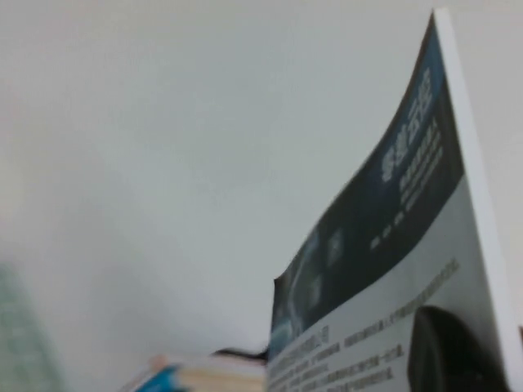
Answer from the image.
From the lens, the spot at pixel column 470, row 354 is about 0.090 m away.
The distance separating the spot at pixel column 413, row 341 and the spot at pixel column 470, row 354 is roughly 0.026 m.
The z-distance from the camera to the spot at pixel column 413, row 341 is 0.116 m.
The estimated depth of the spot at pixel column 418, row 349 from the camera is 0.110 m.
